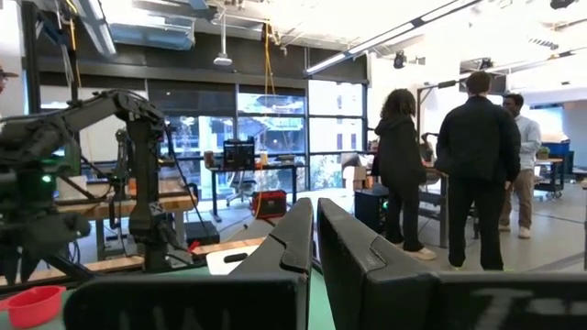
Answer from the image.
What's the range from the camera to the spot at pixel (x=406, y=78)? 5.41 m.
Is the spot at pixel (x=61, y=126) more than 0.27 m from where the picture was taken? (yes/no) Yes.
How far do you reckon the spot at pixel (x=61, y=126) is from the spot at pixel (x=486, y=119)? 2.52 m.
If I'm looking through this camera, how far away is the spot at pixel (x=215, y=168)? 4.28 m.
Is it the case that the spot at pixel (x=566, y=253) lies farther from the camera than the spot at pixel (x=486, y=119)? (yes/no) Yes.
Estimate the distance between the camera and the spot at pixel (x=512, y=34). 4.55 m.
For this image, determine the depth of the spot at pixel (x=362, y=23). 4.38 m.
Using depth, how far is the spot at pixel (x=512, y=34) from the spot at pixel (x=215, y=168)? 4.89 m.
